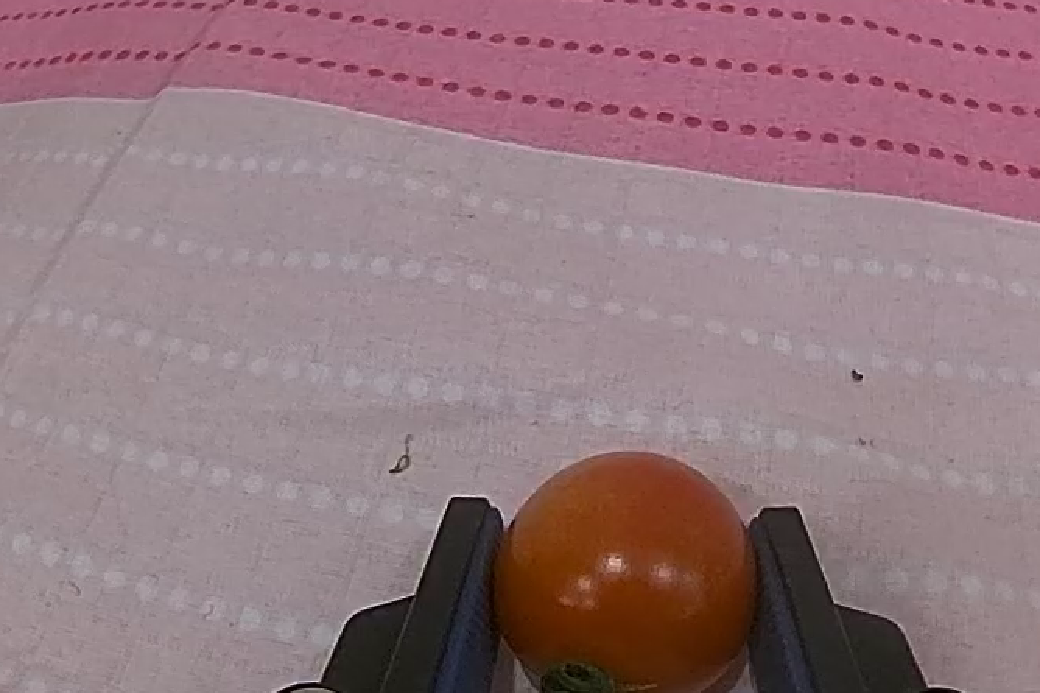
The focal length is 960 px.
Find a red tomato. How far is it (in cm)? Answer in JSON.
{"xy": [625, 567], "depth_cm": 10.1}
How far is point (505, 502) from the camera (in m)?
0.13
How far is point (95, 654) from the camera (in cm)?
11.2
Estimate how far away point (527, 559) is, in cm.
10.5
